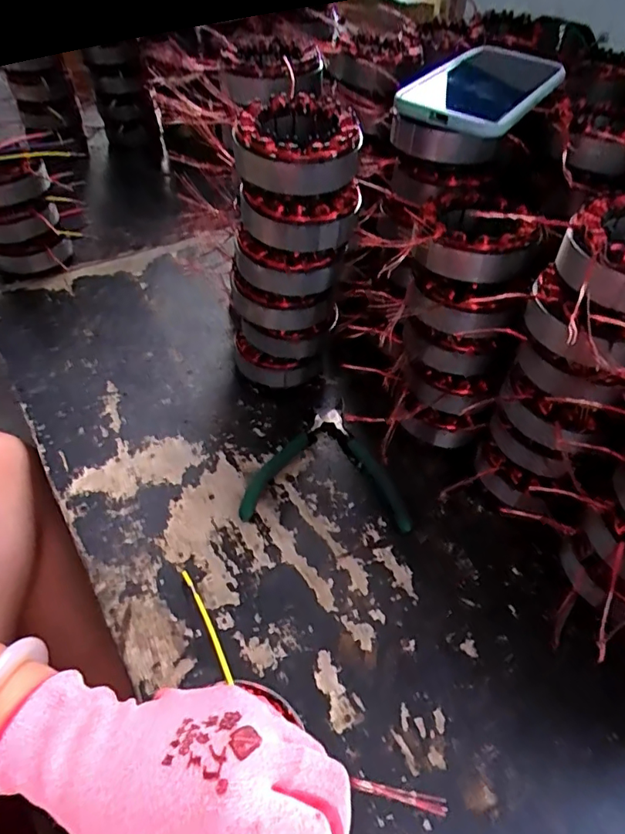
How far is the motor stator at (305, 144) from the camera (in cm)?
36.2
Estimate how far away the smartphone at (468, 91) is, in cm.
39.9
